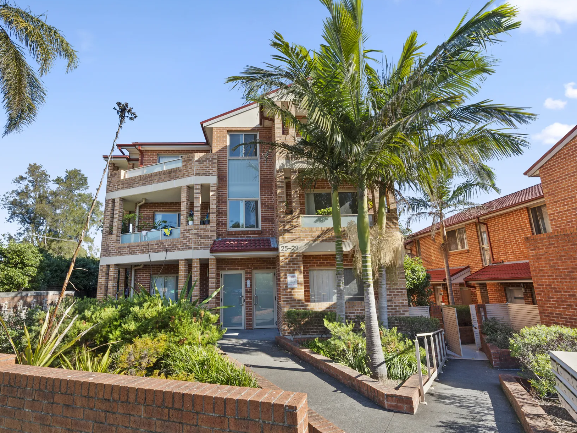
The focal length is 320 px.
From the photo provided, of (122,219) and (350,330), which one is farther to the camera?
(122,219)

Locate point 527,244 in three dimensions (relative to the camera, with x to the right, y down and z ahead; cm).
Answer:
(684, 80, 955)

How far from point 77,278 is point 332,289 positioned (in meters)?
18.0

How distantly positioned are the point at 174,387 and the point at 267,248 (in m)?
10.1

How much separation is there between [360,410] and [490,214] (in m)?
16.0

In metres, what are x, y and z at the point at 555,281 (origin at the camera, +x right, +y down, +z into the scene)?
(6.86, 1.68, 8.64)

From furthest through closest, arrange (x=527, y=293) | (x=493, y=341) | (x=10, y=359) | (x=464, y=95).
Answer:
(x=527, y=293) > (x=493, y=341) > (x=464, y=95) > (x=10, y=359)

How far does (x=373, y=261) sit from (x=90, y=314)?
25.5ft

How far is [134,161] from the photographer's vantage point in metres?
19.1

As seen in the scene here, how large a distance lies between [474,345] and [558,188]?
6523 millimetres

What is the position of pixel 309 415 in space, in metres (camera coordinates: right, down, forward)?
(0.30, 2.96, 4.73)

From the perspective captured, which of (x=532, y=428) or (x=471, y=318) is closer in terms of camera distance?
(x=532, y=428)

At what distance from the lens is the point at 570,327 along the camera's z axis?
820 centimetres

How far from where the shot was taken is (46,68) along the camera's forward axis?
10105 millimetres

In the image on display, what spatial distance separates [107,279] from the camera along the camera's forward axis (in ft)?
49.7

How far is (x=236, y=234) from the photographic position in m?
14.9

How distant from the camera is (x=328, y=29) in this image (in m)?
7.61

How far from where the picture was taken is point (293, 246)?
40.1 ft

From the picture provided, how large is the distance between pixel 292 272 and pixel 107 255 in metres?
9.53

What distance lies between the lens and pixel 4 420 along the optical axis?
3419mm

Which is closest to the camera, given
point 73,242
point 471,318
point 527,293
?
point 471,318

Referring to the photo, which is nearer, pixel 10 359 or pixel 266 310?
pixel 10 359

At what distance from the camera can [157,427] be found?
2919 millimetres
